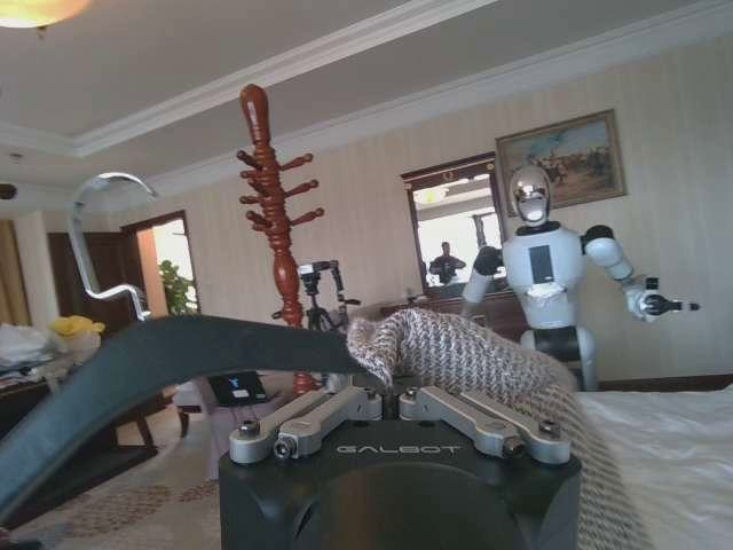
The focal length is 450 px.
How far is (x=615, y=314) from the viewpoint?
3.174 metres

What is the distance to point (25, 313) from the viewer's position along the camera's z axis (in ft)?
14.017

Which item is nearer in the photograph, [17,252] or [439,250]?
[439,250]

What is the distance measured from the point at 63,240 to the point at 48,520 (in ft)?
8.922

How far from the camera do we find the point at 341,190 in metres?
3.914

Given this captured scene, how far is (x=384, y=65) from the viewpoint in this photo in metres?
2.996

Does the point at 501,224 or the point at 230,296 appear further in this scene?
the point at 230,296

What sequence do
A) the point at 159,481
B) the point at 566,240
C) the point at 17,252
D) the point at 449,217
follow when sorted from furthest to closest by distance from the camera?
the point at 17,252
the point at 449,217
the point at 159,481
the point at 566,240

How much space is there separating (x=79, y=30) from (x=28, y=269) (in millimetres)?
2930

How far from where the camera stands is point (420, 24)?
101.40 inches

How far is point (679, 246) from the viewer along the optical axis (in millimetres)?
2995

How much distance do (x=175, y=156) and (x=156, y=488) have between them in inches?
109.59

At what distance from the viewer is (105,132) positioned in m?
3.526

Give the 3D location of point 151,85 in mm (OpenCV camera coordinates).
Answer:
(-1405, -1294, 2992)

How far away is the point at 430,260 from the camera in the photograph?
3.604 m

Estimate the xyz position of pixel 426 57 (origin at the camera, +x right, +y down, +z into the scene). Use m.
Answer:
(0.437, -1.469, 2.982)

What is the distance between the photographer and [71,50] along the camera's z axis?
2.471 metres

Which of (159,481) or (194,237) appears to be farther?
(194,237)

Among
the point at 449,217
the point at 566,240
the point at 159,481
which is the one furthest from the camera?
the point at 449,217

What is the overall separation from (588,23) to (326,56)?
1695 millimetres

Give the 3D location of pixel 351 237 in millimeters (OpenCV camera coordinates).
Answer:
(-87, -349, 3910)

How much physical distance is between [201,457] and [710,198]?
12.862ft

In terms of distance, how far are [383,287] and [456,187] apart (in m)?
1.014
